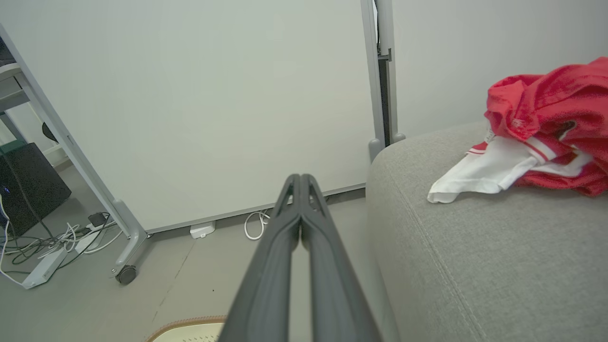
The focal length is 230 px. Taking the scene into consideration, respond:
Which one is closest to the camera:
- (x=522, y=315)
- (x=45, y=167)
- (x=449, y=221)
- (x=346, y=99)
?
(x=522, y=315)

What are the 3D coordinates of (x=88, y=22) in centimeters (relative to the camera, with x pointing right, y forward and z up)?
(-56.7, 58.3, 39.2)

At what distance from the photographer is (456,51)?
25.11 inches

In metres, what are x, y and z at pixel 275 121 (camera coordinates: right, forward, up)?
(-0.083, 0.730, 0.151)

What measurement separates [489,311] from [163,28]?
0.829 meters

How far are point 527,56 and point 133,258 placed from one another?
151.8 centimetres

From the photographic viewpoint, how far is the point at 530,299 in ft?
0.593

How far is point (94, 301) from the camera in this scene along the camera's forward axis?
2.518 ft

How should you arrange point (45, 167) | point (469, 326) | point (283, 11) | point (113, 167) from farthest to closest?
1. point (45, 167)
2. point (113, 167)
3. point (283, 11)
4. point (469, 326)

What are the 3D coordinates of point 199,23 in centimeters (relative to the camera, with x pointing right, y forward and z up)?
(-26.7, 59.6, 38.4)

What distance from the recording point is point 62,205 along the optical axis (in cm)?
175.1

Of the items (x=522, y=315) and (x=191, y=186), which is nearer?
(x=522, y=315)

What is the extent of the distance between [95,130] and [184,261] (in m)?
0.529

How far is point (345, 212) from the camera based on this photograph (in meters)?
0.864

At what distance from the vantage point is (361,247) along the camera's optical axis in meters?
0.712

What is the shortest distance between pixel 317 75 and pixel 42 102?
0.850 metres

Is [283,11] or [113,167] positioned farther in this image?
[113,167]

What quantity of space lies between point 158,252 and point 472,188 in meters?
1.054

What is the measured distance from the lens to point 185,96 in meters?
0.684

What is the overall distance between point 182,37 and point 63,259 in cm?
118.9

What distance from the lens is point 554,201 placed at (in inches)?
9.38

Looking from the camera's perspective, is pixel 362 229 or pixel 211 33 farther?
pixel 362 229

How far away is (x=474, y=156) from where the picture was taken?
1.105 ft
